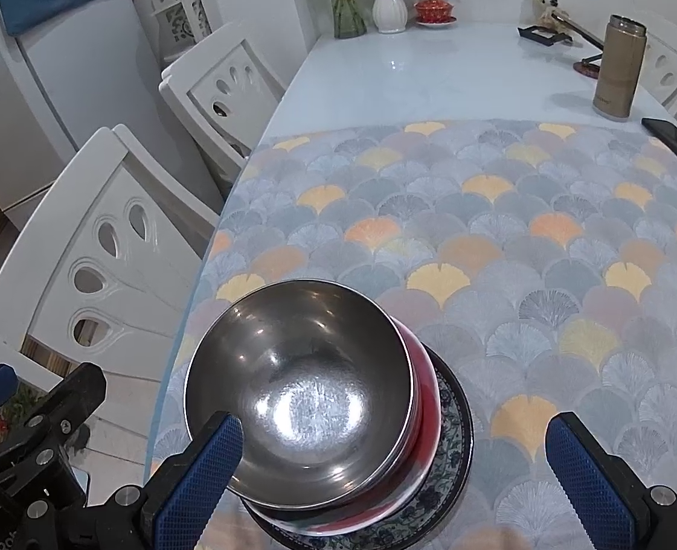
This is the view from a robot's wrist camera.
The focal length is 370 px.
Measured in 3D, the distance from the point at [220, 423] to the point at [543, 457] is 221 mm.
Between the point at [496, 530] and the point at [468, 30], the distance is 1021 mm.
In this image, the depth of the point at [543, 457] is roughly 205 mm.
The camera is separated from the point at [220, 423] by 98 mm.
Measured from the camera, the point at [310, 478] is 153 mm away.
Of the point at [468, 30] and the point at [496, 530], the one farther from the camera is the point at [468, 30].
